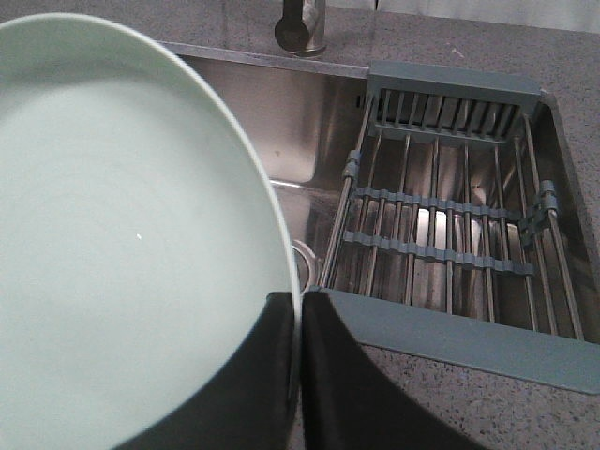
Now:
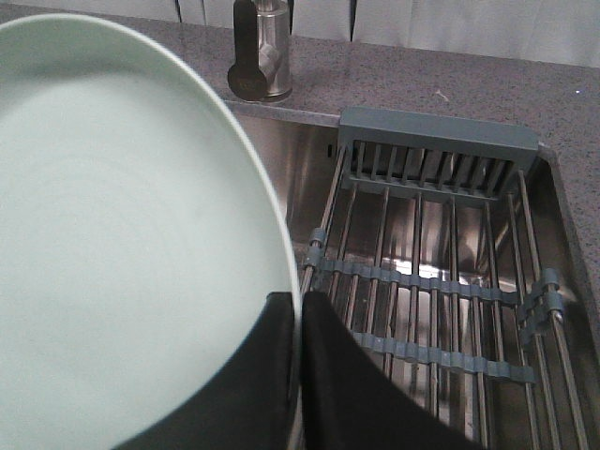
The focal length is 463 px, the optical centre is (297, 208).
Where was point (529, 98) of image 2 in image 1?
[534, 56]
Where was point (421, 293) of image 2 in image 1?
[438, 213]
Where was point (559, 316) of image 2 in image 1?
[554, 213]
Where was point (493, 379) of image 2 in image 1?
[499, 273]
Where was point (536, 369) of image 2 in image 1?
[535, 265]
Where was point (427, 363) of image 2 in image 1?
[443, 260]
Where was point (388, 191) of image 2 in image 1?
[409, 137]
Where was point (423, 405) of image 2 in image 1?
[439, 298]
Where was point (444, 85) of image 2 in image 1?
[460, 45]
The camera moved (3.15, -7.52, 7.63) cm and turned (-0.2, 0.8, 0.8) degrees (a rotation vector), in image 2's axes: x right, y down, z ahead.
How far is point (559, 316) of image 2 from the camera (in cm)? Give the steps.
Same point in image 1: (554, 213)
Lens distortion: small
With the camera's turn undone = (554, 213) rotated by (0.2, -0.8, -0.8) degrees = (546, 208)
Shift in y = 208 - 316 = -108 px
Pixels from centre = 208 - 208 = 0 px
Depth = (focal length * move down - pixels from centre * move ahead) / shift = (463 * (-7.52) - 0 * 7.63) / (-108) = (-3481.76 - 0) / (-108) = -3481.76 / (-108) = 32.2 cm
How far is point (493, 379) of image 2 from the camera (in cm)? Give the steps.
Same point in image 1: (499, 273)
Lens distortion: small
With the camera's turn undone = (499, 273) rotated by (0.2, -0.8, -0.8) degrees = (492, 268)
Shift in y = 268 - 379 = -111 px
Pixels from centre = 268 - 208 = 60 px
Depth = (focal length * move down - pixels from centre * move ahead) / shift = (463 * (-7.52) - 60 * 7.63) / (-111) = (-3481.76 - 457.8) / (-111) = -3939.56 / (-111) = 35.5 cm
